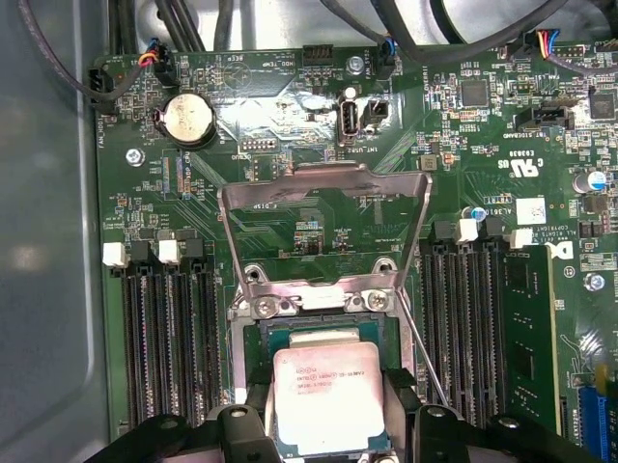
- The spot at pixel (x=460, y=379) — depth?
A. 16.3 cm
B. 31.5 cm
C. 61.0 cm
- A. 16.3 cm
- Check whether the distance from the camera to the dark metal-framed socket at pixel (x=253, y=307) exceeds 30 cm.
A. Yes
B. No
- B. No
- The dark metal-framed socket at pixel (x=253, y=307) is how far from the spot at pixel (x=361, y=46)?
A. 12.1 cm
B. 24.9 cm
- A. 12.1 cm
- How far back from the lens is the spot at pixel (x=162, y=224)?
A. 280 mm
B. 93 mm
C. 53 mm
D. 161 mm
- D. 161 mm
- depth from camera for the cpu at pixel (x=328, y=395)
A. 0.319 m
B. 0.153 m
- B. 0.153 m
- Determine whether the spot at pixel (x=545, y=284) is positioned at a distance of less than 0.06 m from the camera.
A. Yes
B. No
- B. No
